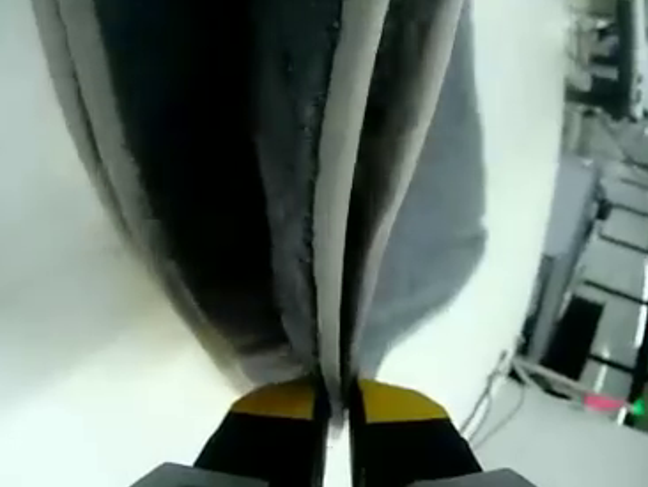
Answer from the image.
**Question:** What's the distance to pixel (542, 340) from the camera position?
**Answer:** 2118 mm

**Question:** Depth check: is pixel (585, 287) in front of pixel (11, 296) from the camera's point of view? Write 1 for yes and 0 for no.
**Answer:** 0

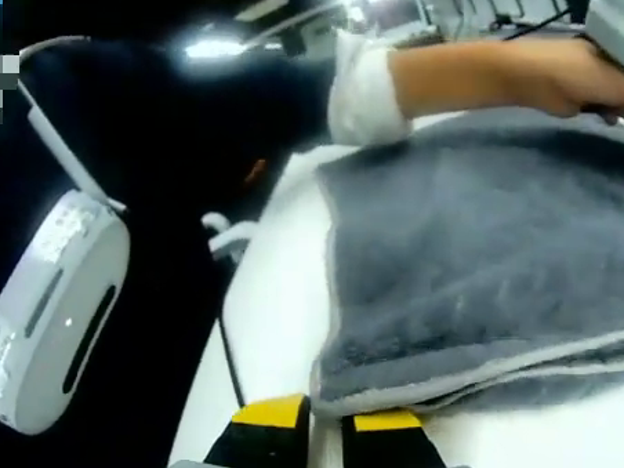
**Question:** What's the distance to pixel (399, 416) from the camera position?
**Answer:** 84 mm

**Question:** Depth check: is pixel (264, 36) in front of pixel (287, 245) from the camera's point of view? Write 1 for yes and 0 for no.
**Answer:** 0

